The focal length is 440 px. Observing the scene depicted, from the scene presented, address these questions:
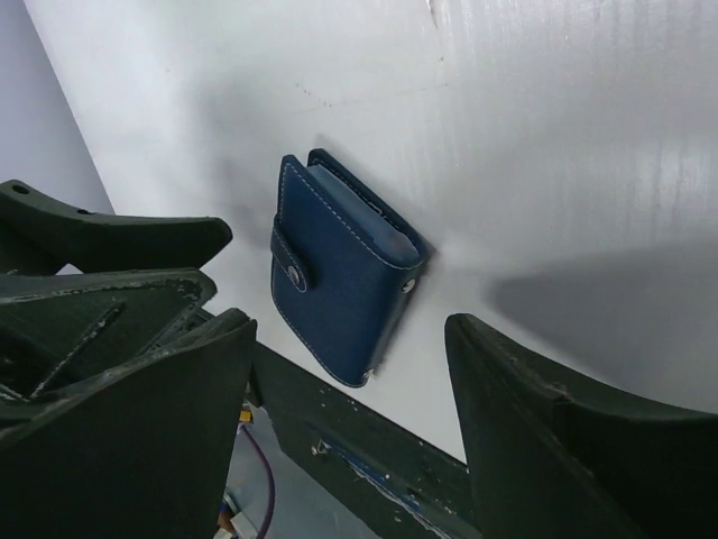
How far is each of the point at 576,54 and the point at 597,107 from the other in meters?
0.014

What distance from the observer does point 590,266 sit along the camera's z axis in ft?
0.403

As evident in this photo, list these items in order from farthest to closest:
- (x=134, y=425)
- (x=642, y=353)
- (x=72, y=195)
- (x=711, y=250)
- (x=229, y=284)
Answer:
(x=72, y=195) → (x=229, y=284) → (x=642, y=353) → (x=711, y=250) → (x=134, y=425)

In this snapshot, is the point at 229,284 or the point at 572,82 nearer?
the point at 572,82

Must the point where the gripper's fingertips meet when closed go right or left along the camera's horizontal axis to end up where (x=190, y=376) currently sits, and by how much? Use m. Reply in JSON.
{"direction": "left", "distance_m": 0.033}

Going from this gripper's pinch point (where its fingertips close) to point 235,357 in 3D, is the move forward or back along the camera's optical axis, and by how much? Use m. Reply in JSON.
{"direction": "back", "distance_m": 0.026}

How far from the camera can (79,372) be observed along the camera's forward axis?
0.577 ft

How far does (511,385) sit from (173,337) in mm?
143

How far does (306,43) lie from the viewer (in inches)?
6.60

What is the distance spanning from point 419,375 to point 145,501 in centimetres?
14.9

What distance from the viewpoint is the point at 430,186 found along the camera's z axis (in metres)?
0.153

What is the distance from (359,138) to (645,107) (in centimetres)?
9.7

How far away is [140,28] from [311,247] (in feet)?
0.676

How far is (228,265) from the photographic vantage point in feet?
1.064

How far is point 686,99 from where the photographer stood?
92 millimetres

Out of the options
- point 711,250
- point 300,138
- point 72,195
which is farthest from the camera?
point 72,195

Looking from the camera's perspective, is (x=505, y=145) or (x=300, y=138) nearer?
(x=505, y=145)

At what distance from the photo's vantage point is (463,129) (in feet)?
0.439

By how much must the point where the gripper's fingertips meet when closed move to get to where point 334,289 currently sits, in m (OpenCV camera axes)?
(-0.007, -0.010, 0.042)

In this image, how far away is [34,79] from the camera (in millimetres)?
561

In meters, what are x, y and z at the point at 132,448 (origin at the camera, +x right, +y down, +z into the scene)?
(-0.036, 0.028, 0.068)

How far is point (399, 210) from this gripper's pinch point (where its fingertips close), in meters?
0.049

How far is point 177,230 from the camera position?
0.227m

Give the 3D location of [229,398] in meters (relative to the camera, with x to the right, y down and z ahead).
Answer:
(-0.035, 0.035, 0.119)

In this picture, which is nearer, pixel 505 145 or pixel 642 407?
pixel 642 407

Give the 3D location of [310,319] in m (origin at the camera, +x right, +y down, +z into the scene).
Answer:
(-0.024, 0.026, 0.222)

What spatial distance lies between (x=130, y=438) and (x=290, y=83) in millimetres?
158
